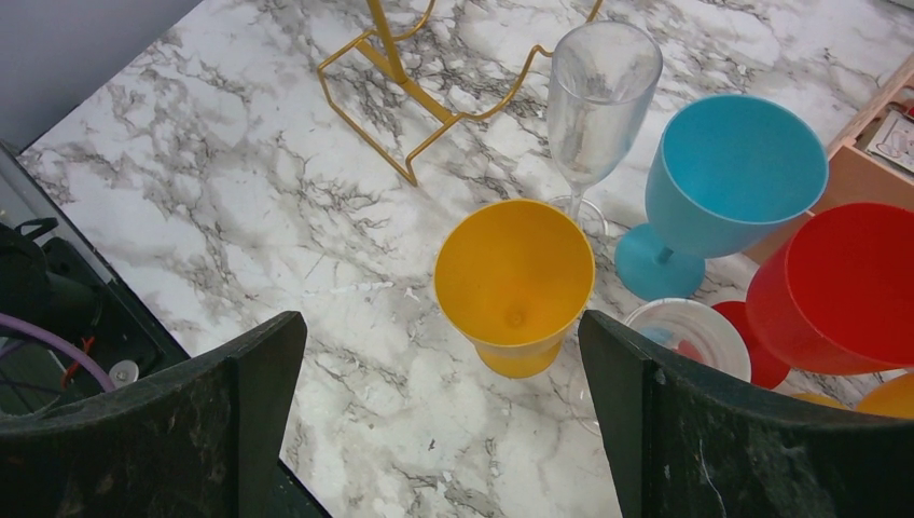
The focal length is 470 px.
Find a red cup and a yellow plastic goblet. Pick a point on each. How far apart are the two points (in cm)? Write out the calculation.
Red cup: pixel (829, 297), depth: about 27.3 cm
Yellow plastic goblet: pixel (515, 270), depth: about 31.6 cm
Gap in the image plane: about 18.1 cm
Depth gap = 31.6 - 27.3 = 4.3 cm
Distance = sqrt(gap in the image plane^2 + depth gap^2) = sqrt(18.1^2 + 4.3^2) = 18.6 cm
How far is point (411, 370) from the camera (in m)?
0.40
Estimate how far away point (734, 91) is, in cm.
45.6
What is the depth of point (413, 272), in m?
0.43
